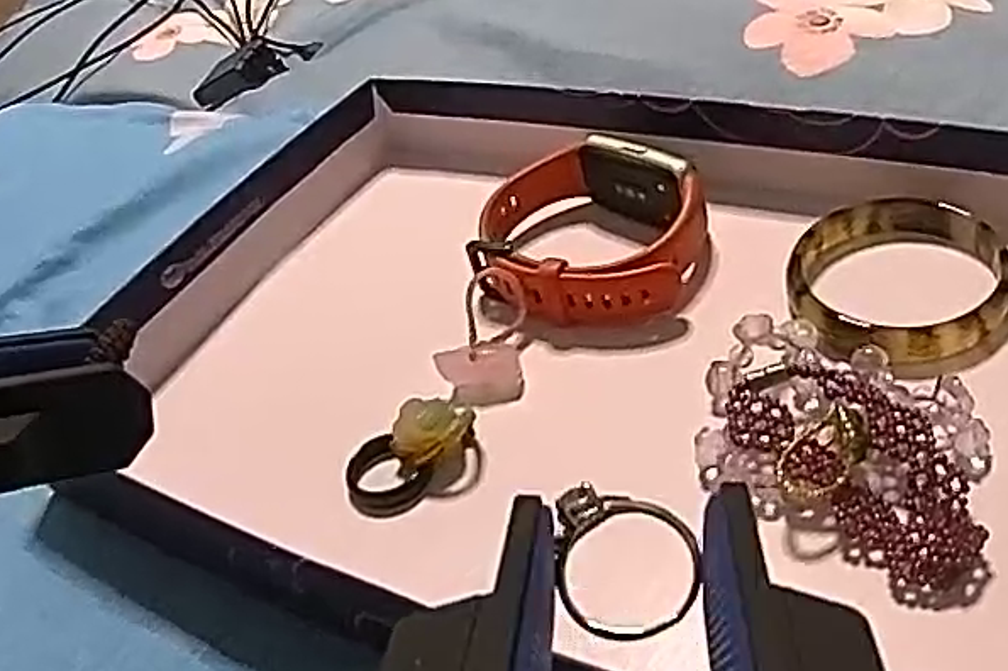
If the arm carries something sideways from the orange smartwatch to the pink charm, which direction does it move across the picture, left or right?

left

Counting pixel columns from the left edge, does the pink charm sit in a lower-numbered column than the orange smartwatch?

yes

